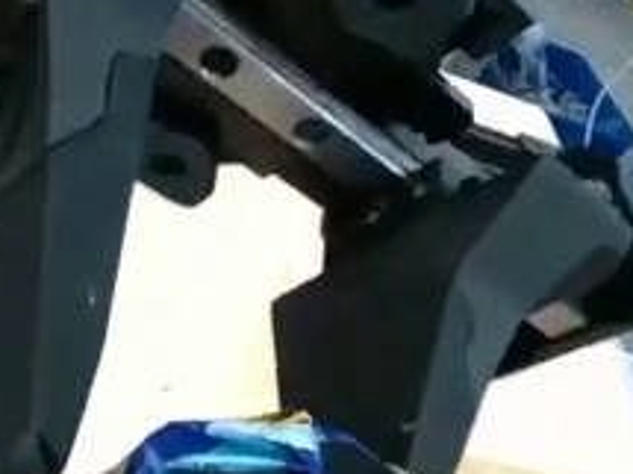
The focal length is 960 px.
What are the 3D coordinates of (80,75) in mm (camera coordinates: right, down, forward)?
(-26, -17, 102)

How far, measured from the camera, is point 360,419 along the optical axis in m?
0.13

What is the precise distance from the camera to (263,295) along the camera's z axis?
1.457 ft

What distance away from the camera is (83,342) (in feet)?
0.31

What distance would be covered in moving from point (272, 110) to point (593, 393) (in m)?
0.29

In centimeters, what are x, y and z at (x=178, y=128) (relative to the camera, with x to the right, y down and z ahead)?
(-2.3, -1.8, 16.0)

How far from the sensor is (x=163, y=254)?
0.44m

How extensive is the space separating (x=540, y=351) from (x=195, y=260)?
10.55 inches

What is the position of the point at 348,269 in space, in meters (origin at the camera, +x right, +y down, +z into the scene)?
(0.005, 0.006, 0.160)

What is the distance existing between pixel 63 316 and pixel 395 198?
0.08m

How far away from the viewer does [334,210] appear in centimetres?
17.1

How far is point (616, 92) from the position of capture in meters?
3.07

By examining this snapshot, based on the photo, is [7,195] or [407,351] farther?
[407,351]

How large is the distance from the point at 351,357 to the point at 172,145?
0.05m

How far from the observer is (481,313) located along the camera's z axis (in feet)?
0.46

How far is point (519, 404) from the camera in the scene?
0.40 metres

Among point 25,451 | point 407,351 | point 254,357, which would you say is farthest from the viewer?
point 254,357

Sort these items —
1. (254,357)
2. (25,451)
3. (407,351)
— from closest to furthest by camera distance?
(25,451) < (407,351) < (254,357)

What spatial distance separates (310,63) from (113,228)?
0.212 feet

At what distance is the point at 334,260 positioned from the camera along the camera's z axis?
165 millimetres

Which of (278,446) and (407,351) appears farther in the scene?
(407,351)

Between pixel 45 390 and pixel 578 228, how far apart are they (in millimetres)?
95
